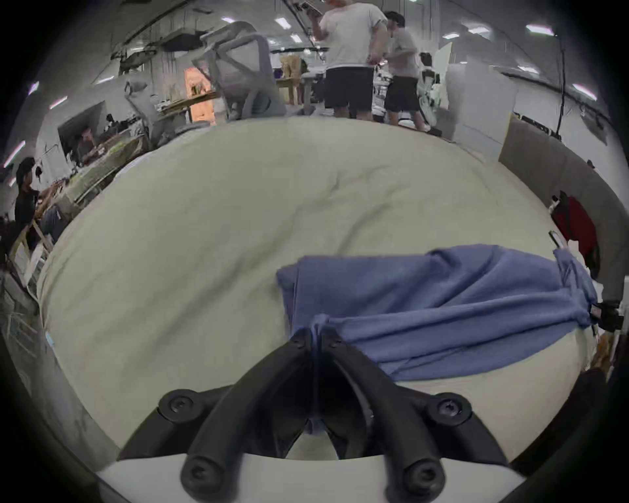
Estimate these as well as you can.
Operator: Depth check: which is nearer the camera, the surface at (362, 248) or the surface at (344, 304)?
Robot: Closer: the surface at (344, 304)
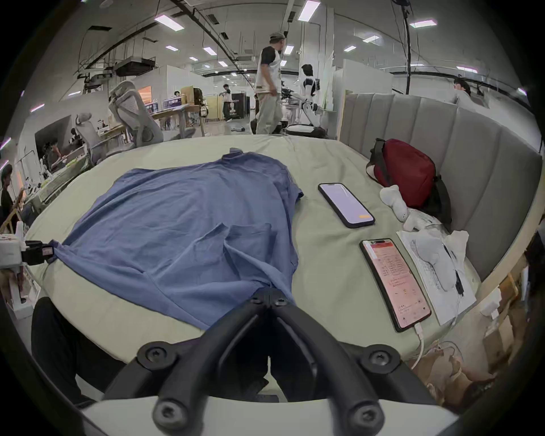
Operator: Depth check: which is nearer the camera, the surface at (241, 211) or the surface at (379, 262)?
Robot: Closer: the surface at (379, 262)
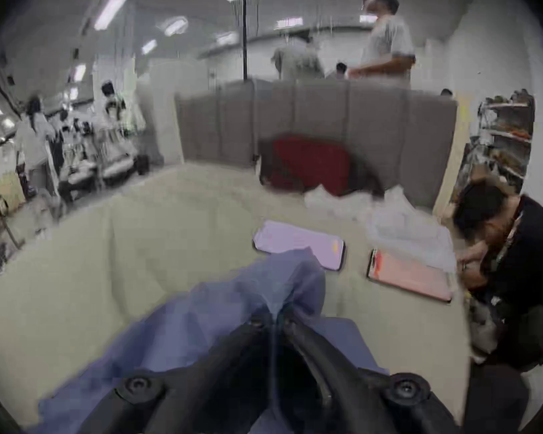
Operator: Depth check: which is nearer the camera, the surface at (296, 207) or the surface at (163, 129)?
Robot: Closer: the surface at (296, 207)
